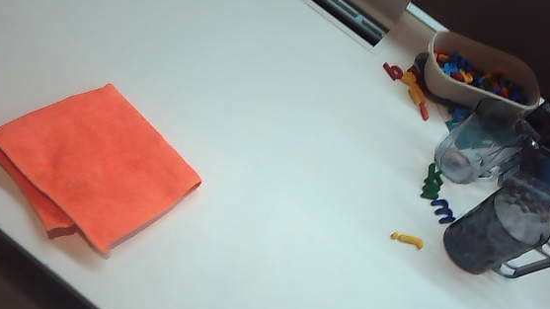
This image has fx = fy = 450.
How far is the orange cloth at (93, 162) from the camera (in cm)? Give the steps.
Actual span ≈ 16.1 cm
Opposite edges: (52, 104), (140, 227)
Span in pixels = sqrt((140 - 52)^2 + (227 - 104)^2) = 151 px
Distance = focal length * actual span / span in pixels = 450 * 16.1 / 151 = 48.0 cm
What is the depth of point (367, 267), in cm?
52.6
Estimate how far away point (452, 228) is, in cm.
57.1
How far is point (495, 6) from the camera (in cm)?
70.9
